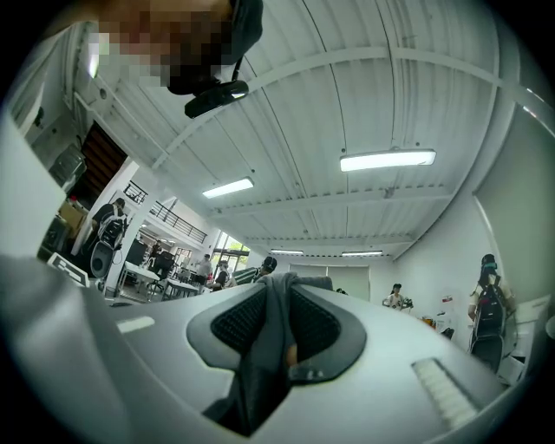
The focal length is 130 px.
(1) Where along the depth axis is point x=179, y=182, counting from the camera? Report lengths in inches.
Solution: about 101.4 in
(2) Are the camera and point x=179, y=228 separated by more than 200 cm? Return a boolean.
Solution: true
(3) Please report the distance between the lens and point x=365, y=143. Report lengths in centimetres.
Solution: about 128.5 cm
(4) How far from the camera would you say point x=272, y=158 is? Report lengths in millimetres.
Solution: about 1760 mm
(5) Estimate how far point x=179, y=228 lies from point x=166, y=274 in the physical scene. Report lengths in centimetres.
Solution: about 232.6 cm
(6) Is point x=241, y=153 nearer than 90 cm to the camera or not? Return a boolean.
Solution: false
